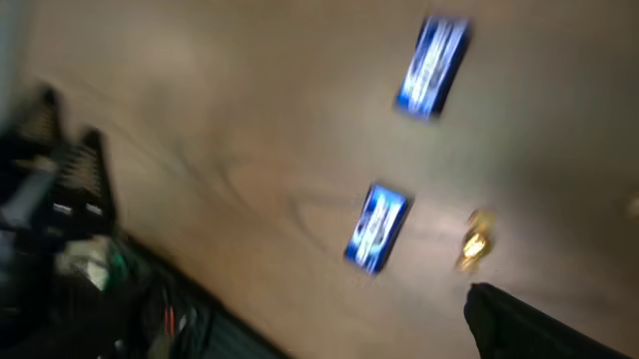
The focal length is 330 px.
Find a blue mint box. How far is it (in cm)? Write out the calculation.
Location: (442, 41)
Endpoints: (413, 58), (455, 73)
Apparent size = √((455 - 413)² + (73 - 58)²) = 45 px
True size ≈ 3.7 cm
Depth = focal length · true size / apparent size = 330 · 3.7 / 45 = 27.1 cm
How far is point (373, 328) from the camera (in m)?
0.332
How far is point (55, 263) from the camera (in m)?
0.303
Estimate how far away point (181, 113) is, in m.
0.453
